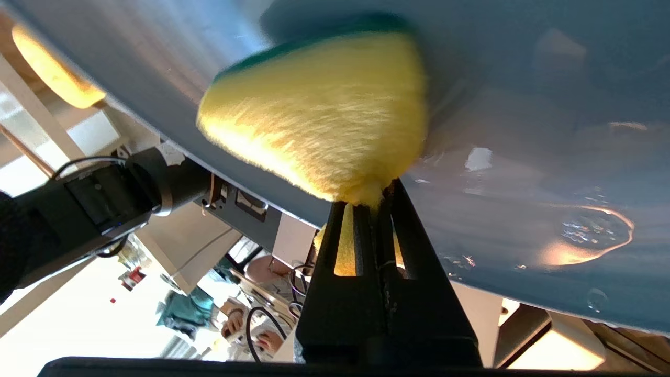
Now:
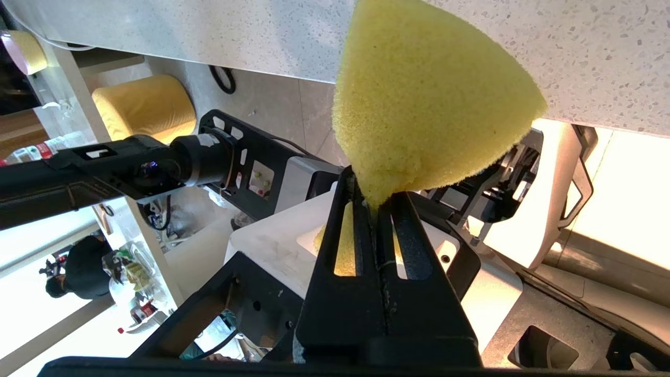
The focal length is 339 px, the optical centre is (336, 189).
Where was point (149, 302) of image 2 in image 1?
[137, 270]
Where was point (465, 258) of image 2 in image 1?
[530, 312]
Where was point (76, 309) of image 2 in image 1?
hidden
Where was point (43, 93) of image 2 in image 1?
out of view
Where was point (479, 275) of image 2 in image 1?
[550, 336]
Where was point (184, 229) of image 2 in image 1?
hidden
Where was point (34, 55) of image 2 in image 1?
out of view
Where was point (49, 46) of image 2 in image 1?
out of view
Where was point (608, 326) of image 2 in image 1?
out of view
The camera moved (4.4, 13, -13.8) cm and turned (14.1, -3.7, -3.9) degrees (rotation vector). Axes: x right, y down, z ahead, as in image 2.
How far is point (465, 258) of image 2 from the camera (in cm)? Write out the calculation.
In image 1: (530, 312)
Lens distortion: small
Without the rotation = (530, 312) rotated by (-14.1, 3.7, 3.9) degrees = (578, 444)
Shift in y = 444 − 258 = 186 px
Pixels from centre = 444 − 189 = 255 px
Depth = (focal length × move down − pixels from centre × move ahead) / shift = (339 × 13 − 255 × (-13.8)) / 186 = (4407 − (-3519)) / 186 = 7926 / 186 = 42.6 cm
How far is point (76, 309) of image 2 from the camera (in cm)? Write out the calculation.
In image 1: hidden, so can't triangulate
Depth by eye ≈ 303.1 cm
